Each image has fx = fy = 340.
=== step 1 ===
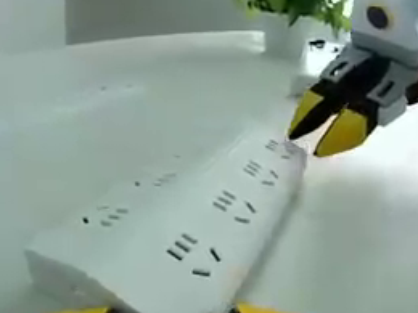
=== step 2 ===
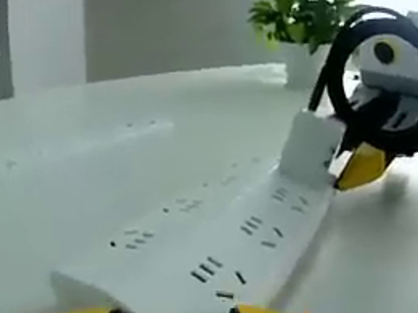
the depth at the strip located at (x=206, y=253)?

14.2 cm

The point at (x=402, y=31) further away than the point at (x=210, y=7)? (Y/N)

N

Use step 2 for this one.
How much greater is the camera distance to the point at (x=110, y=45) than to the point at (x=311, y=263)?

309.7 cm

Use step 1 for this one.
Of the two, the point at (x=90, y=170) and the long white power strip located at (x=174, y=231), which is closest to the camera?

The long white power strip located at (x=174, y=231)

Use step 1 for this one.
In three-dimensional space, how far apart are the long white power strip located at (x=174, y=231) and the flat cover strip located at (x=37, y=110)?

31.8 cm

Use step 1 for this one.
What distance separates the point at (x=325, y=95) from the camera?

27.6 cm

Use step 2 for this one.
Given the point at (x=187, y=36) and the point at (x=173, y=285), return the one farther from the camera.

The point at (x=187, y=36)

